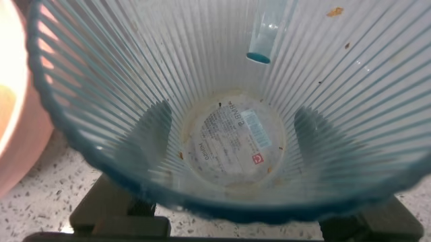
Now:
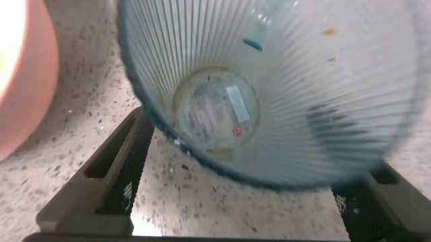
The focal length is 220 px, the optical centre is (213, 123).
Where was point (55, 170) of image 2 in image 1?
[56, 194]
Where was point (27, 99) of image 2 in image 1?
[30, 138]
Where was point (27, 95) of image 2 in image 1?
[30, 134]
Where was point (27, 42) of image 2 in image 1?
[30, 90]
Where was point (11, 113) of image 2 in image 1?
[17, 152]
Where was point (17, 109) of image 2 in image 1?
[22, 148]
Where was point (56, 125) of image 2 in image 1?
[56, 152]
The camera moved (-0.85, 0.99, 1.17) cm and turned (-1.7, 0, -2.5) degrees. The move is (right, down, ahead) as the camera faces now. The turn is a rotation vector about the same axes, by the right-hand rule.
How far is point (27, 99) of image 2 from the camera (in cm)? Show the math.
Same point in image 1: (30, 138)
Lens distortion: small
With the camera's turn undone = (30, 138) rotated by (1.7, 0, 2.5) degrees = (30, 123)
Disparity in y = 123 - 99 = 24 px
Pixels from centre = 123 - 123 = 0 px
Depth = (focal length * move down - pixels from centre * move ahead) / disparity = (220 * 0.99 - 0 * 1.17) / 24 = (217.8 - 0) / 24 = 217.8 / 24 = 9.1 cm
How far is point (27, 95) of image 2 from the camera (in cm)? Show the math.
Same point in image 1: (30, 134)
Lens distortion: small
With the camera's turn undone = (30, 134) rotated by (1.7, 0, 2.5) degrees = (30, 119)
Disparity in y = 119 - 95 = 24 px
Pixels from centre = 119 - 123 = -4 px
Depth = (focal length * move down - pixels from centre * move ahead) / disparity = (220 * 0.99 - (-4) * 1.17) / 24 = (217.8 - (-4.68)) / 24 = 222.48 / 24 = 9.3 cm
